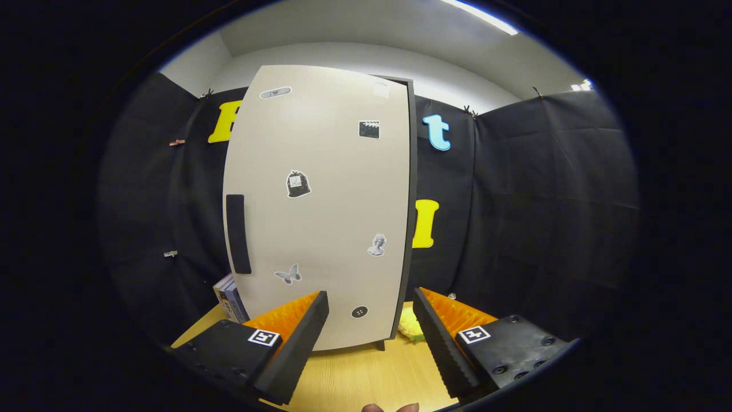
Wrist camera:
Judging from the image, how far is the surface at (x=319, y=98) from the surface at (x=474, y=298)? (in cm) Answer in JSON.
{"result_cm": 129.8}

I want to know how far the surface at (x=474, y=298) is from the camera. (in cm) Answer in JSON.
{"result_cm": 92.0}

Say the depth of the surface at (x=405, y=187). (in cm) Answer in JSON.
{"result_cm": 34.9}

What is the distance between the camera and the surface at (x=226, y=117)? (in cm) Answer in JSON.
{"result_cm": 67.8}

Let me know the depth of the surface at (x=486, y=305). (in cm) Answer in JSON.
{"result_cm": 81.8}

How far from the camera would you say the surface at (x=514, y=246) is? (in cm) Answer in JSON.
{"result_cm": 73.2}

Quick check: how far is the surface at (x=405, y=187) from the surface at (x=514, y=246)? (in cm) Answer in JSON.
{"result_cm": 81.4}

